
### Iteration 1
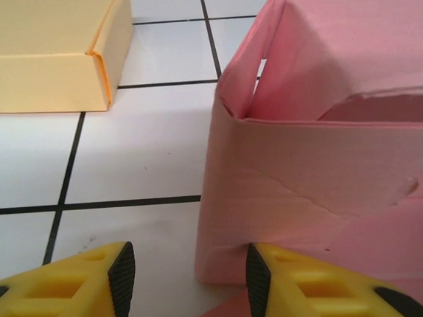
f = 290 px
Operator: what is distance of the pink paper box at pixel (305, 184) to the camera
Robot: 7.3 cm.
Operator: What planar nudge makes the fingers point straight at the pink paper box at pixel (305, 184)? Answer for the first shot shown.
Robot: Right by 2.9 cm and up by 3.2 cm.

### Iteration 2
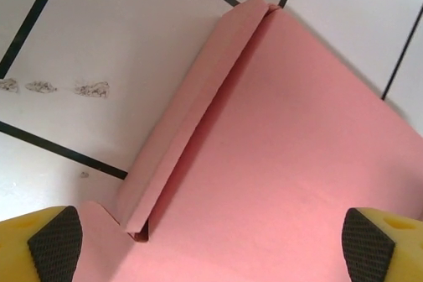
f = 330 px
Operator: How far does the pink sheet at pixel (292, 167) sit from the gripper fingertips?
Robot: 5.9 cm.

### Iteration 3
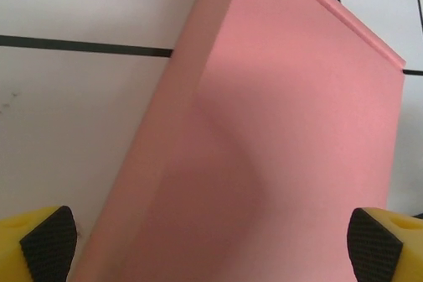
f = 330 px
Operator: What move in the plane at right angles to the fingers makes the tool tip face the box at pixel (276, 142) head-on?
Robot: Right by 2.3 cm and up by 0.8 cm.

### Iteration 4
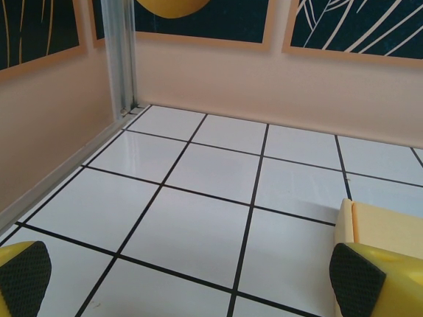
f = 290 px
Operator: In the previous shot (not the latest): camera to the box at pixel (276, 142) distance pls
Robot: 11.7 cm.
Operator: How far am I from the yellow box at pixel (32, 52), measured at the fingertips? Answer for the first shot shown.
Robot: 15.7 cm.
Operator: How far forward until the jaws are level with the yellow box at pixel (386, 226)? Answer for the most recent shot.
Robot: 10.5 cm.
